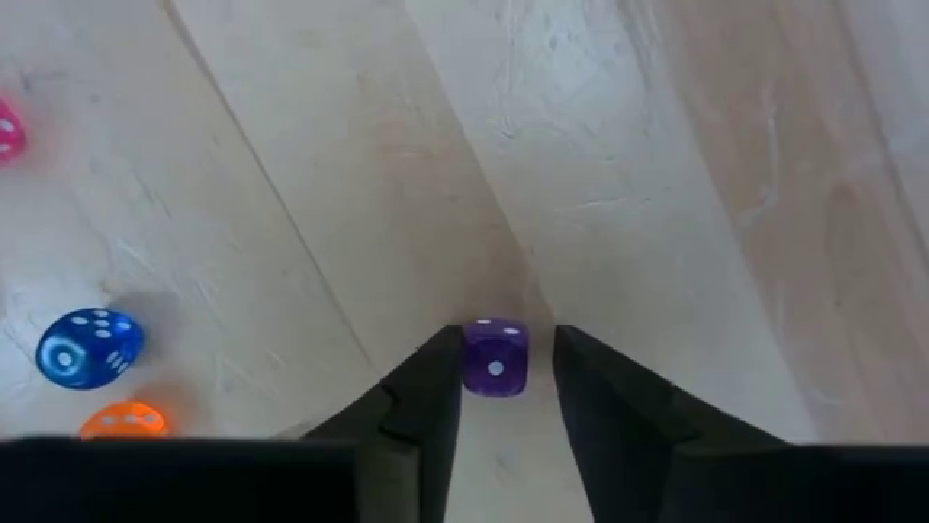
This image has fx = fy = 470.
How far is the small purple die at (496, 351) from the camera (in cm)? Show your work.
True size ~ 1.7 cm
Edges: (496, 318), (496, 397)
Apparent size = 397 - 318 = 79 px
Depth = focal length * true size / apparent size = 470 * 1.7 / 79 = 10.1 cm
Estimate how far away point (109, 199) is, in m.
0.109
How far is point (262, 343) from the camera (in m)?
0.113
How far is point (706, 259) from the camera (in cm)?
10.4
